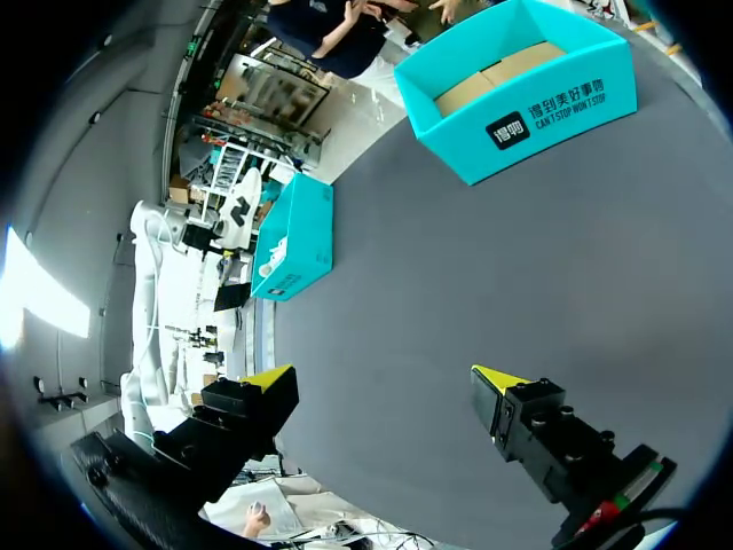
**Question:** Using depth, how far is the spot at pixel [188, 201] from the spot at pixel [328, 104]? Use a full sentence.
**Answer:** The straight-line distance between the spot at pixel [188, 201] and the spot at pixel [328, 104] is 333.0cm.

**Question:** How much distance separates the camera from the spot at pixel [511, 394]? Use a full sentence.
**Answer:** The camera depth at the spot at pixel [511, 394] is 6.5cm.

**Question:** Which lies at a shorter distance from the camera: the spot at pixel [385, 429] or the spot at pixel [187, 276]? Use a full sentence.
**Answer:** Comparing how far the spot at pixel [385, 429] and the spot at pixel [187, 276] are from the camera, the nearer is the spot at pixel [385, 429].

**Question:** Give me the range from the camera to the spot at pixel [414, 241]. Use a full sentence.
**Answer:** The distance from the camera to the spot at pixel [414, 241] is 44.2cm.

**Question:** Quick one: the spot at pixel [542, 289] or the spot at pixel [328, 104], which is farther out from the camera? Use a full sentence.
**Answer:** Of the spot at pixel [328, 104] and the spot at pixel [542, 289], the one sitting further away is the spot at pixel [328, 104].

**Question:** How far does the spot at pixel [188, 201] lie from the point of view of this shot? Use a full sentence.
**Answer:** From the lens, the spot at pixel [188, 201] is about 336.6cm away.

